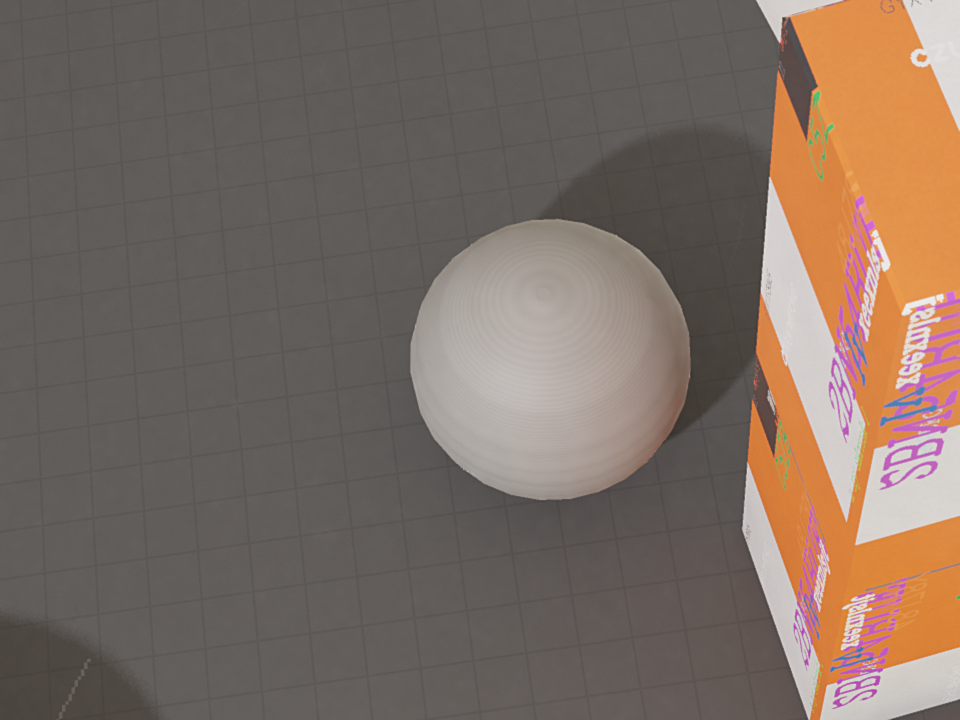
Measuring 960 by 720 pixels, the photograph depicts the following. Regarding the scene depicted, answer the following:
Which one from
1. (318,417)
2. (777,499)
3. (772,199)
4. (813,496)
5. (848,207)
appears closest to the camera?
(848,207)

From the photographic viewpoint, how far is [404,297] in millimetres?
499

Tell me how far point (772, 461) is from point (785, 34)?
0.122m

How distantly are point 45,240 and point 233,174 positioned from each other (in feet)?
0.148

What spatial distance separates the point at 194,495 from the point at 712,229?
12.8 cm

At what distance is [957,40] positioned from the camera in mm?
298

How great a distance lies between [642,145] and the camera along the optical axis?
0.512m

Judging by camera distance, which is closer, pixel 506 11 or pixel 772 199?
pixel 772 199

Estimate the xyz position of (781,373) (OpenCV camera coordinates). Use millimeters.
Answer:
(50, 2, 375)

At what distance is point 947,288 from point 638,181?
229 millimetres

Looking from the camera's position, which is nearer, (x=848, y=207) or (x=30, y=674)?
(x=848, y=207)

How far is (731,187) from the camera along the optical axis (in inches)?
19.89

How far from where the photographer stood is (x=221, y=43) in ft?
1.748

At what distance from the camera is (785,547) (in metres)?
0.420

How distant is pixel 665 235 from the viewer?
1.644ft

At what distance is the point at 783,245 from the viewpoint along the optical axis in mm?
344

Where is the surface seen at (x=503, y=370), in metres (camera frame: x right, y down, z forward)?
(0.004, 0.002, 0.432)
